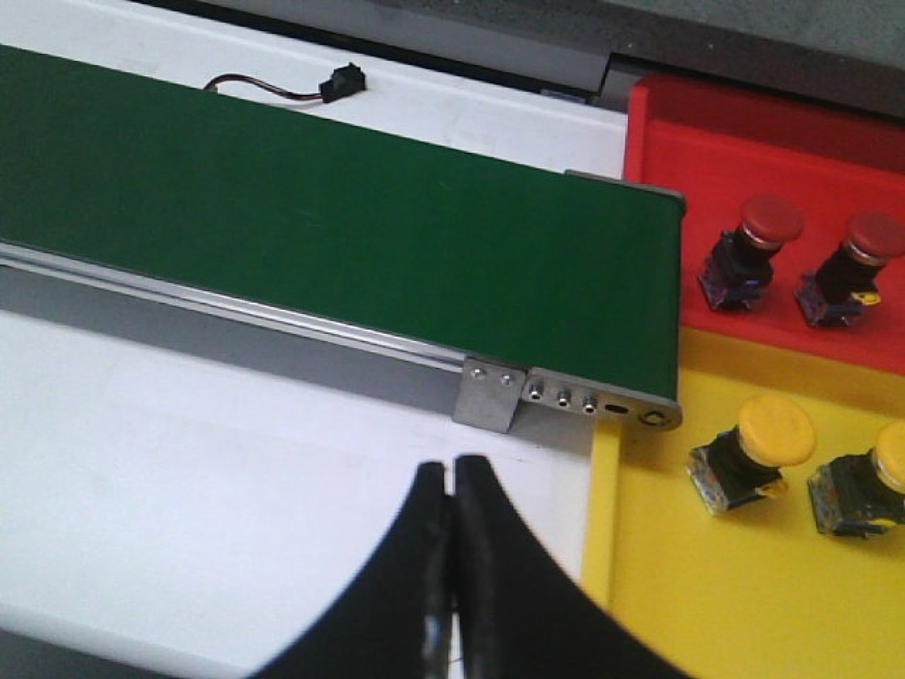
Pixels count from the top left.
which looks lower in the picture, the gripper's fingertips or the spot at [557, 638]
The spot at [557, 638].
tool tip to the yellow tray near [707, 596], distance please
298 millimetres.
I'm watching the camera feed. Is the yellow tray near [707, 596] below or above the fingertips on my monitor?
Below.
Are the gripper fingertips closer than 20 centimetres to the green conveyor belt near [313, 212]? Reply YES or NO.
NO.
